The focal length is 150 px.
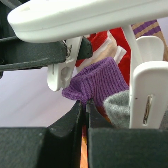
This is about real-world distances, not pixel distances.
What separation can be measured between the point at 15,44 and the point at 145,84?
111 mm

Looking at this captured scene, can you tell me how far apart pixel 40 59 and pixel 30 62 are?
0.034ft

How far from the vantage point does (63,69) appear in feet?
0.400

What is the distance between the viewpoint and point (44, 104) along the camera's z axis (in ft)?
2.406

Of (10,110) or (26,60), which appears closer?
(26,60)

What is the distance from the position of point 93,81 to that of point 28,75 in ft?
1.941

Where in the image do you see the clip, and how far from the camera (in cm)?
(62, 75), 12.3 cm

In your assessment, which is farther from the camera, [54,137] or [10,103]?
[10,103]

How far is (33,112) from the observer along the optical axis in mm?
724

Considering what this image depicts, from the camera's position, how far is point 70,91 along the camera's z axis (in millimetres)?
136

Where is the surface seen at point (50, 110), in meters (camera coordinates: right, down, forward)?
(-0.163, 0.132, 0.755)

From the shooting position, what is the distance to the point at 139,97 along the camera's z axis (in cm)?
6.5

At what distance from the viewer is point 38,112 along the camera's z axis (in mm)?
732

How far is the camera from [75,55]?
4.78 inches

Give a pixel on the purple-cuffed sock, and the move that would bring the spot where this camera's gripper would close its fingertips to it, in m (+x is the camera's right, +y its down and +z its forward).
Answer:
(95, 82), offset (0.009, -0.020, -0.011)

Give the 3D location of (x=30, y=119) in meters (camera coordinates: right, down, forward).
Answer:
(-0.253, 0.170, 0.725)

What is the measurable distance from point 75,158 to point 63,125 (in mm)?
18

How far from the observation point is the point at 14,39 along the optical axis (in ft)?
0.413

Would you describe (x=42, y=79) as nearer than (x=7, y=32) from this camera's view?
No
